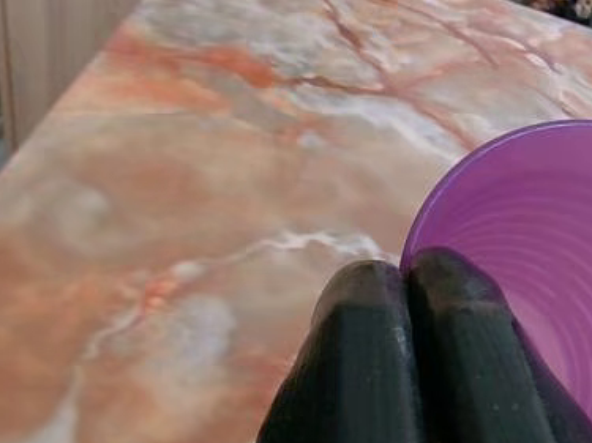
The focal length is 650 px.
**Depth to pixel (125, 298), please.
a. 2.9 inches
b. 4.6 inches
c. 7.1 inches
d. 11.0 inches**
d

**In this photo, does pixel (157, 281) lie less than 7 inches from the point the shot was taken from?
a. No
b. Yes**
a

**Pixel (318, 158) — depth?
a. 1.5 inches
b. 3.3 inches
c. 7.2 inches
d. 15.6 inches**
d

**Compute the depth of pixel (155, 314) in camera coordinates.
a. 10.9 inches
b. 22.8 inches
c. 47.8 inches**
a

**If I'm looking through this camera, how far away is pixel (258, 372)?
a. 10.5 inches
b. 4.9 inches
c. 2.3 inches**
a

